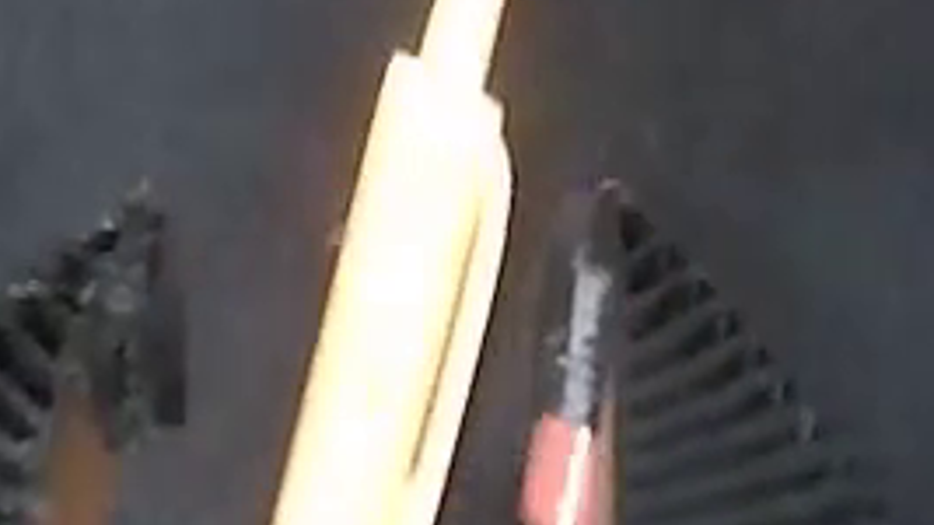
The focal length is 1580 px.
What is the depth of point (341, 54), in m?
0.144
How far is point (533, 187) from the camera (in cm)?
14.7
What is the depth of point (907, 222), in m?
0.146
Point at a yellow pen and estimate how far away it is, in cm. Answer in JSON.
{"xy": [372, 418], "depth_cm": 14.5}
